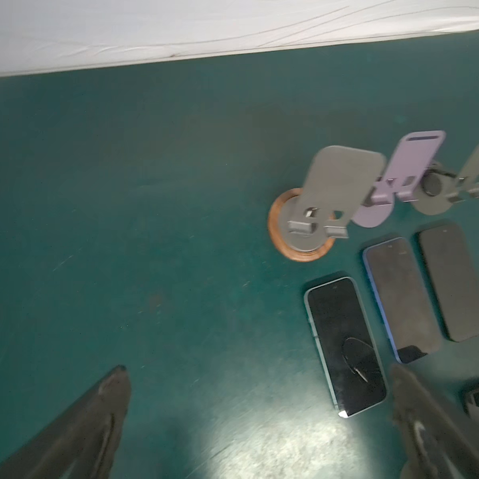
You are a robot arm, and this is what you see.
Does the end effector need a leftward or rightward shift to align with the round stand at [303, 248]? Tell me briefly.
Going by the photo, right.
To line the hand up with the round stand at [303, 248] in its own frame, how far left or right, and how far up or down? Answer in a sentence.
To line the gripper up with the round stand at [303, 248] in its own frame, it should move 2.3 inches right and 3.3 inches down.
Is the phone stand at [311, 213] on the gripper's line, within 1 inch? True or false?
false
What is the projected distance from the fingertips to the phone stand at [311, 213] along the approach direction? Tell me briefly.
Around 7.8 inches to go.
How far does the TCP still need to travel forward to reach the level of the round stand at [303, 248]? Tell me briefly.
9.4 inches in the pointing direction.
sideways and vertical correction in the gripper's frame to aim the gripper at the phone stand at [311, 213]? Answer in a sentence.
It's 2.2 inches right and 0.9 inches down in the gripper's frame.
